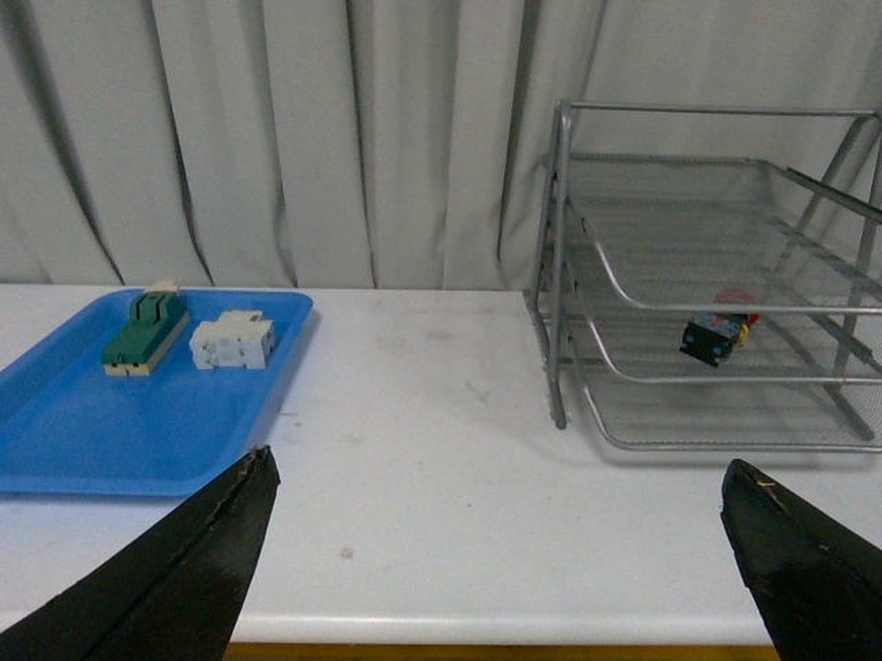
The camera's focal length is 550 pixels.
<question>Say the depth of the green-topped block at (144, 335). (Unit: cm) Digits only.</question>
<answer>58.2</answer>
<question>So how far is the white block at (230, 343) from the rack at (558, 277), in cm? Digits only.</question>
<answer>33.6</answer>
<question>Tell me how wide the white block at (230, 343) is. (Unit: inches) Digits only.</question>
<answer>3.3</answer>
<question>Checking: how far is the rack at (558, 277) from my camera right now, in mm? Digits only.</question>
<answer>513</answer>
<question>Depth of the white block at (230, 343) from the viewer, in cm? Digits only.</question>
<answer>56.6</answer>
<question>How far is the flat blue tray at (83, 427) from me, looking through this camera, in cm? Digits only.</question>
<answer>50.3</answer>
